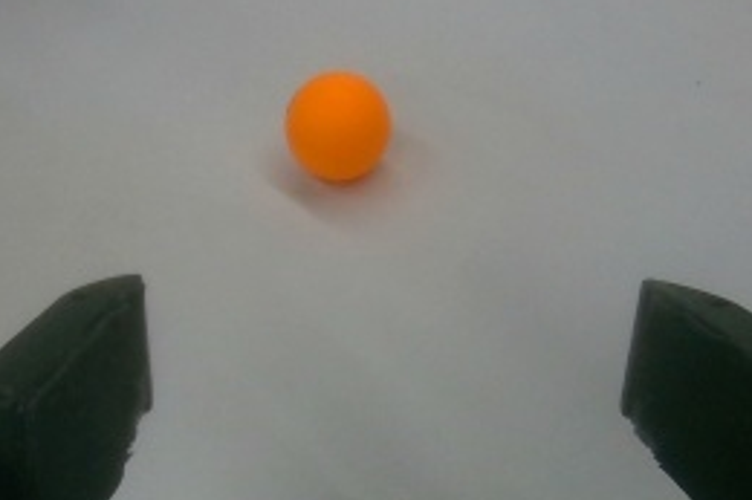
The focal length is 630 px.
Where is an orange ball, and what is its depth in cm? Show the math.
Location: (336, 111)
Edge pixels: (338, 73), (338, 180)
Size in the image = 180 - 73 = 107 px
Actual size: about 3.9 cm
Distance = focal length * actual size / size in the image = 630 * 3.9 / 107 = 23.0 cm
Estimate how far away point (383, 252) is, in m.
0.23
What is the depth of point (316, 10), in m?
0.33
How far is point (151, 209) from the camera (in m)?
0.25
